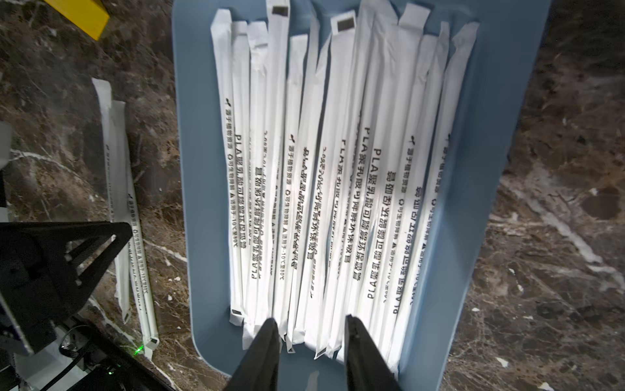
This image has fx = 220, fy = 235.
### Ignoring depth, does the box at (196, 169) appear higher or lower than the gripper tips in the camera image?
Higher

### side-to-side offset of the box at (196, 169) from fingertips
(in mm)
Left: 84 mm

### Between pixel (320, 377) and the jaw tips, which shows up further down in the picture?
Pixel (320, 377)

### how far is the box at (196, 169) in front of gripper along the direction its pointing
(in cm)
Approximately 9 cm

